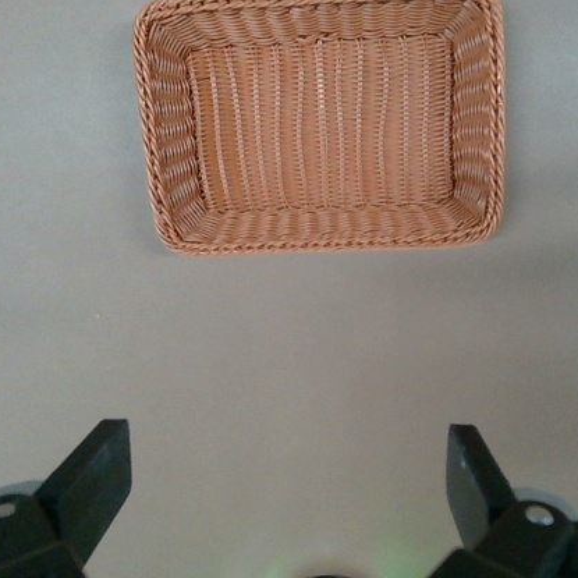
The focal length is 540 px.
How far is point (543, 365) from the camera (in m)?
0.623
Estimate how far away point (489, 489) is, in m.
0.116
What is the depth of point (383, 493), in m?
0.662
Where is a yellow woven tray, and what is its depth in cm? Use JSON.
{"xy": [315, 119], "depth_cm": 57.2}
